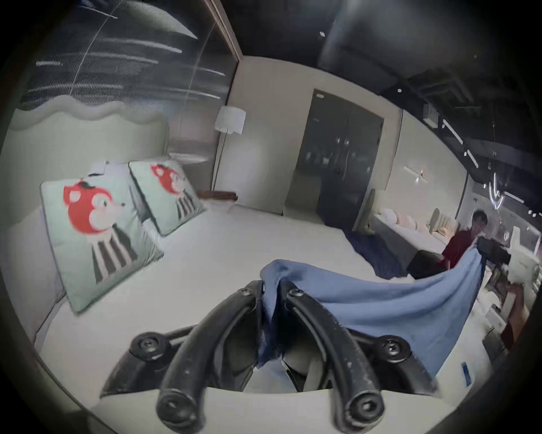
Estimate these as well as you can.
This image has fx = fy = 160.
| deeper of the spot at (249, 188) and the spot at (144, 154) | the spot at (249, 188) |
| the spot at (198, 182) range from camera | 2.06 meters |
| larger camera distance the spot at (343, 224) or the spot at (212, 182) | the spot at (343, 224) |
| the spot at (399, 197) depth estimate | 2.66 meters |
| the spot at (359, 169) distance from lens | 2.57 meters |
| direct distance the spot at (249, 188)–the spot at (343, 224) | 1.93 meters |
